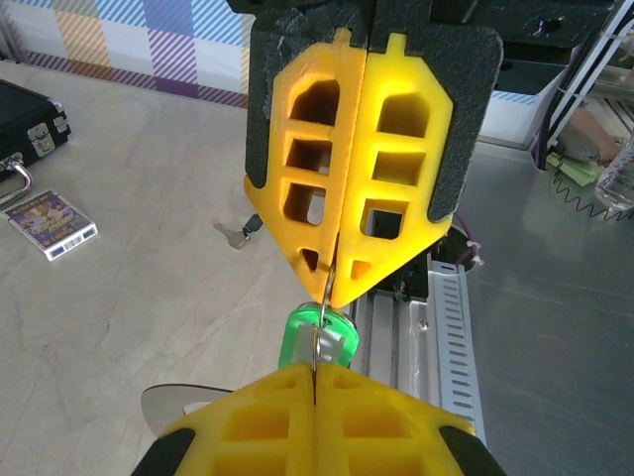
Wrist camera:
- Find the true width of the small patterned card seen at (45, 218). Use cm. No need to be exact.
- about 6 centimetres
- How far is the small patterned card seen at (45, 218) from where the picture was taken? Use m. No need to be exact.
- about 0.44 metres
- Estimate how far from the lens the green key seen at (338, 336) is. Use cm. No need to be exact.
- about 10 centimetres
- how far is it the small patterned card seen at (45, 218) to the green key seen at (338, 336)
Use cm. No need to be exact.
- about 46 centimetres
